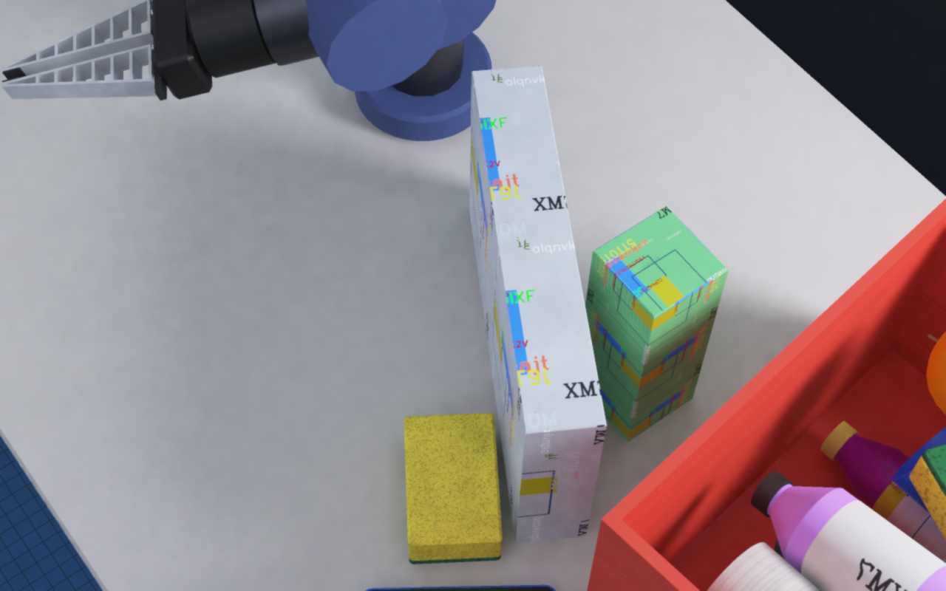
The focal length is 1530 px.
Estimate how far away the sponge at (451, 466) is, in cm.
118.9
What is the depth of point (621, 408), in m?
1.21
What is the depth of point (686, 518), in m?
1.11
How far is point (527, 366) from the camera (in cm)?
105.9
